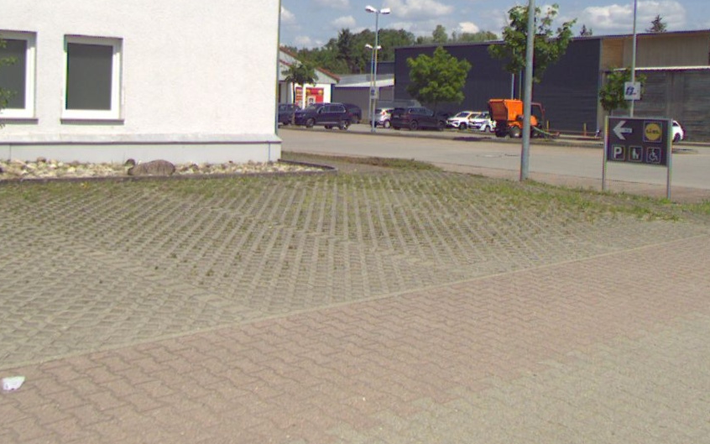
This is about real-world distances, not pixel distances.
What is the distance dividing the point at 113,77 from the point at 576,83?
59.1 meters

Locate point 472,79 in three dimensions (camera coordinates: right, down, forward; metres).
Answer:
(10.36, -12.38, 75.37)

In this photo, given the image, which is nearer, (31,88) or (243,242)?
(243,242)

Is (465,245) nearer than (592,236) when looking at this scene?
Yes

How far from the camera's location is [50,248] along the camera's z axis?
695cm

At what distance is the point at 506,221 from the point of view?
990 cm

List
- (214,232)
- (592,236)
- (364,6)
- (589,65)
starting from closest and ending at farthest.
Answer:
(214,232), (592,236), (364,6), (589,65)

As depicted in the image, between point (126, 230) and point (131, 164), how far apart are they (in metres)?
5.81

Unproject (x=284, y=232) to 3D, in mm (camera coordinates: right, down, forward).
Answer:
(-718, 103, 8272)

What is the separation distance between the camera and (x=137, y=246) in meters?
7.17

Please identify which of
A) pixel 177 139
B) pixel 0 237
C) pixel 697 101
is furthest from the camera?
pixel 697 101

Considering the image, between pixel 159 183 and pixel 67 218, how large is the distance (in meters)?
2.98

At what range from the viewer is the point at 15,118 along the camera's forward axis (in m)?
12.7

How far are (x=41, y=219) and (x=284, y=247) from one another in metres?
2.53

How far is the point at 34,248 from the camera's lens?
6.90 m

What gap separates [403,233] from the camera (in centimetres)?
874

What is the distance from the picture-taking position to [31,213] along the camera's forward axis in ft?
27.7

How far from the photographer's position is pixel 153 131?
14251 millimetres

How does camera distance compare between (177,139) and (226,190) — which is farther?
(177,139)

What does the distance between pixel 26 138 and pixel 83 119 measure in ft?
3.36

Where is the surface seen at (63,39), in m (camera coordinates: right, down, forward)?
(-4.82, -2.87, 13.12)

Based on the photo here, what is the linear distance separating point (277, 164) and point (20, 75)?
454cm

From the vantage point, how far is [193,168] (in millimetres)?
13082
